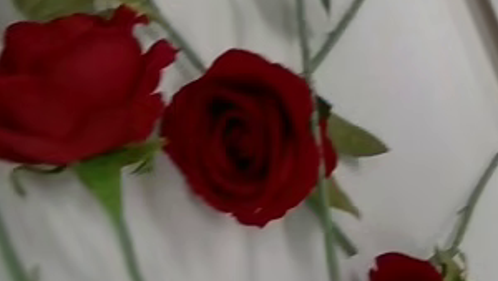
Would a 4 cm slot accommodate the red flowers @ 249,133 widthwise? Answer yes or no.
No.
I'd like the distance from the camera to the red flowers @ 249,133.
33.7 cm.
